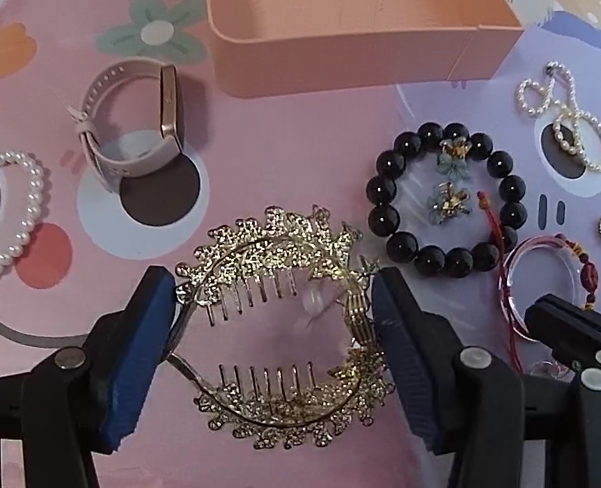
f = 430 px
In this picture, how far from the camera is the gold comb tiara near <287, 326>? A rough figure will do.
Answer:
19 centimeters
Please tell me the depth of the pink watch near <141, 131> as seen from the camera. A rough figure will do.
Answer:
21 centimeters
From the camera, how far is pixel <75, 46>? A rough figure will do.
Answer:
22 centimeters
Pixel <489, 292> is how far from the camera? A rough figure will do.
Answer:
21 centimeters
